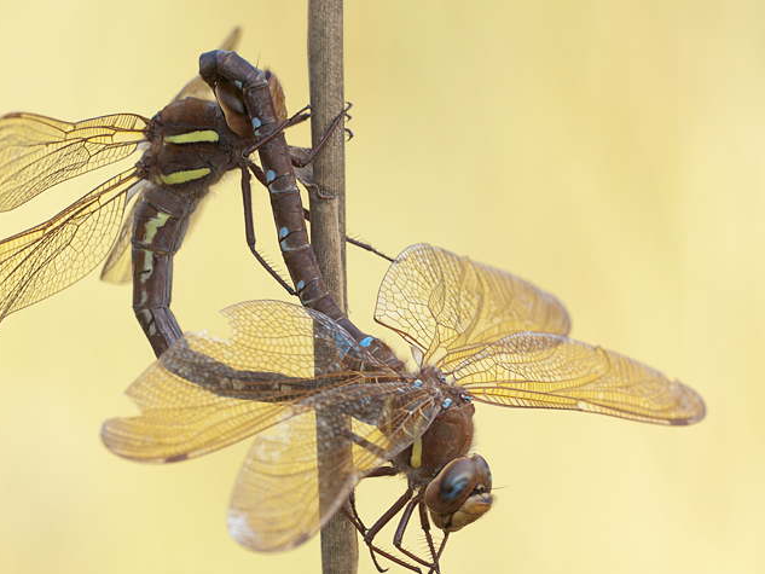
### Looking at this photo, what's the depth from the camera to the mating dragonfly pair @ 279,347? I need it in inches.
5.5 in

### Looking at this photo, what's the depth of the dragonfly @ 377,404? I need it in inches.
5.4 in

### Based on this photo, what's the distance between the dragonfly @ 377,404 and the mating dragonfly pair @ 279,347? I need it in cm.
1.5 cm

